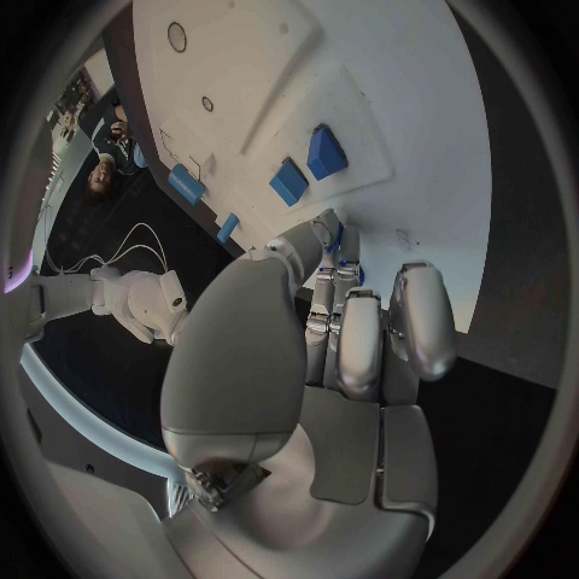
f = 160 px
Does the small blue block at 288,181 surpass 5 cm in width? No
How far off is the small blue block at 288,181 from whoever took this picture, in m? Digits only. 0.100
